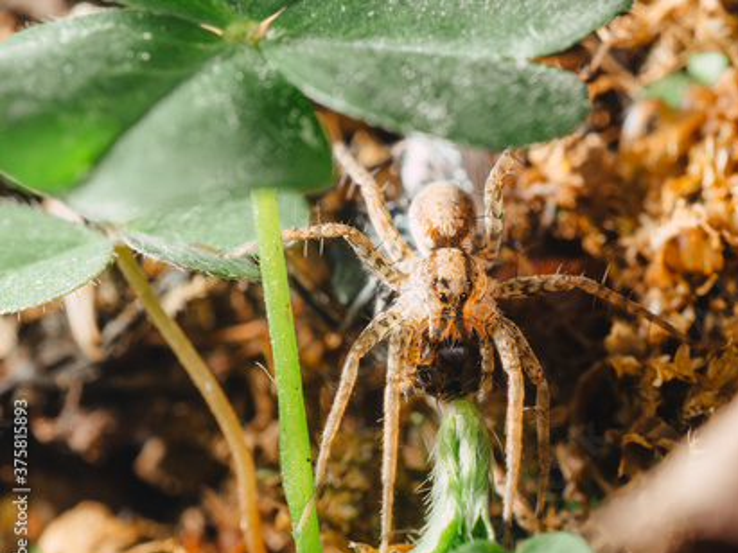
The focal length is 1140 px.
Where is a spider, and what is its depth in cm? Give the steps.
Location: (444, 315)
Opposite edges: (430, 185), (505, 526)
Span in pixels = sqrt((505 - 430)**2 + (526 - 185)**2) = 349 px
Real span ~ 2.2 cm
Depth = focal length * real span / span in pixels = 1140 * 2.2 / 349 = 7.2 cm
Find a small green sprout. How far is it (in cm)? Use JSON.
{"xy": [455, 491], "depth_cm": 6.4}
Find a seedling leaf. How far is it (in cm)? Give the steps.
Location: (437, 90)
Opposite edges: (268, 58), (584, 115)
Span in pixels = sqrt((584 - 268)**2 + (115 - 58)**2) = 321 px
Real span ~ 1.5 cm
Depth = focal length * real span / span in pixels = 1140 * 1.5 / 321 = 5.3 cm
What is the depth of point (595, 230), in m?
0.082
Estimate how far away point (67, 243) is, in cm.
6.8
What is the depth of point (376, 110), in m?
0.051
